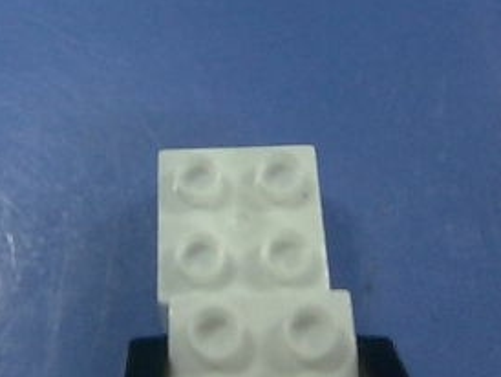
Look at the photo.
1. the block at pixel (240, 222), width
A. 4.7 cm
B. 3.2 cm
B
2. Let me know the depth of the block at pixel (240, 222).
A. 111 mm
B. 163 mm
B
